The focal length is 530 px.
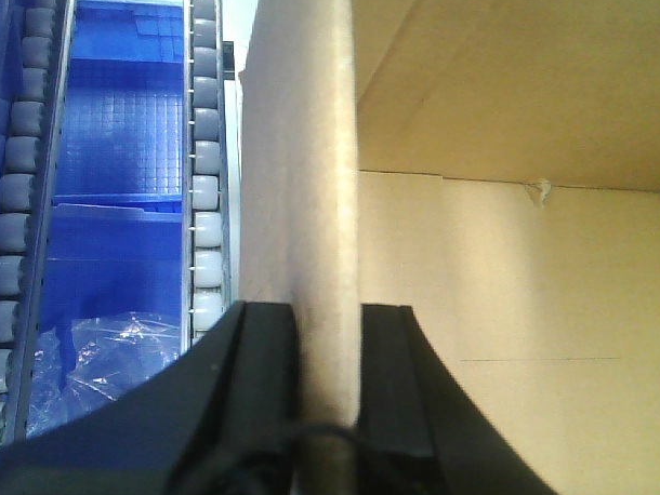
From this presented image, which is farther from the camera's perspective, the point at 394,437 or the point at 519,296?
the point at 519,296

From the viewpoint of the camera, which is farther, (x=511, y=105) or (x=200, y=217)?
(x=200, y=217)

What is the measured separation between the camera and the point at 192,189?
45.2 cm

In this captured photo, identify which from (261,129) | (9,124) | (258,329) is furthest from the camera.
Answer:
(9,124)

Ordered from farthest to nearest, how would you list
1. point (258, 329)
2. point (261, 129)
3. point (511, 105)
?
point (511, 105) > point (261, 129) > point (258, 329)

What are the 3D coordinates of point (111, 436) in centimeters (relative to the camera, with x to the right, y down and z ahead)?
(-2.6, 2.3, 6.5)

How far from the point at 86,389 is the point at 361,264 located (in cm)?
66.6

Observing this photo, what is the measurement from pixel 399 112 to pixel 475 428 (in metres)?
0.245

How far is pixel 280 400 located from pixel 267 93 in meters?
0.116

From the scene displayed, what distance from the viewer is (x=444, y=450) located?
0.237 ft

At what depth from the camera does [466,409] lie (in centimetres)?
8.3

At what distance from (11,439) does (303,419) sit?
1.183 ft

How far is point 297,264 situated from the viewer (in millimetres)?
111

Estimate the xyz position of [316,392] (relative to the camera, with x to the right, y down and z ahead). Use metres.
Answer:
(-0.002, 0.024, 0.089)

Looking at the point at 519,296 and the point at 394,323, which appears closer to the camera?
the point at 394,323

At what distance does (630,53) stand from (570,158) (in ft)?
0.350

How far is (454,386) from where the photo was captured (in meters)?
0.089

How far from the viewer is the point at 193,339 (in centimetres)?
41.3

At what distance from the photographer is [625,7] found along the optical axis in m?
0.229

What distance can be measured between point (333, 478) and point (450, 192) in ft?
1.031

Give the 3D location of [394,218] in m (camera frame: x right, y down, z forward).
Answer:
(0.044, -0.020, 0.361)

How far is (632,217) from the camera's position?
41.3cm

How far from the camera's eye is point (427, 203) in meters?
0.371
